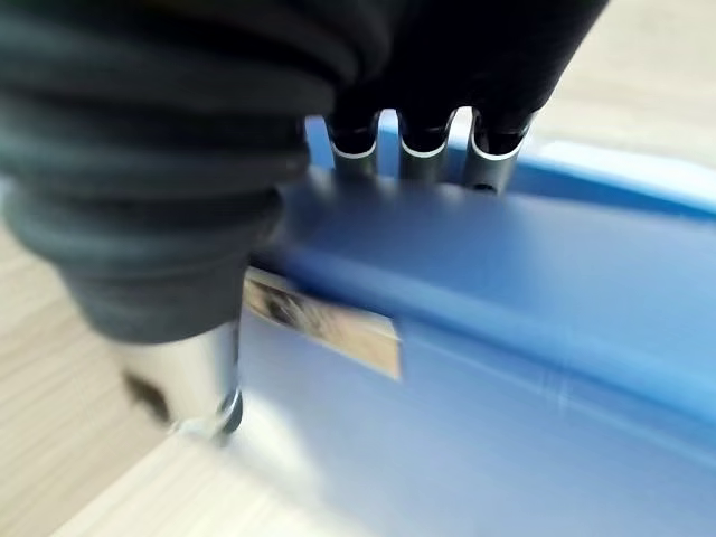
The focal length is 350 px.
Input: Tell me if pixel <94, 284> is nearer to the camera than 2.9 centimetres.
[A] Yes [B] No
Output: B
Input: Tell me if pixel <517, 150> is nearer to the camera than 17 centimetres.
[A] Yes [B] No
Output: A
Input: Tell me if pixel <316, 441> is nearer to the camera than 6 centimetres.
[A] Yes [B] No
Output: B
